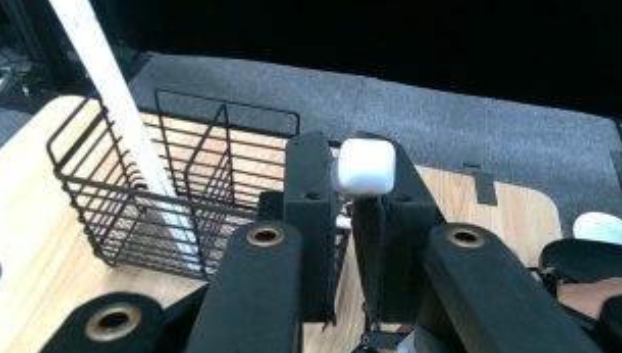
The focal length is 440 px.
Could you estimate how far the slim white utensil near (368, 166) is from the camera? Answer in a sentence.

The camera is 8.5 cm from the slim white utensil near (368, 166).

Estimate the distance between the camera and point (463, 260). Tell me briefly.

7.1 cm from the camera.

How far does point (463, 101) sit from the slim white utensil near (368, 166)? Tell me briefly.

About 166.2 cm apart.

